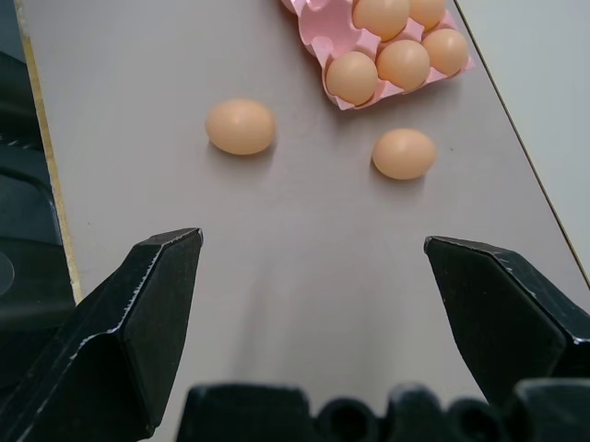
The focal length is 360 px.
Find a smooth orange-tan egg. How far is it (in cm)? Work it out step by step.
Position in the image: (404, 62)
Opposite edges: (381, 52), (428, 74)
Size in the image = sqrt((428 - 381)**2 + (74 - 52)**2) = 52 px
True size ~ 4.0 cm
Distance = focal length * true size / size in the image = 360 * 4.0 / 52 = 27.7 cm
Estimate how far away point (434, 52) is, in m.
0.288
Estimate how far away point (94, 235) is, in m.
0.238
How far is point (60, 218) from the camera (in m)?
0.240
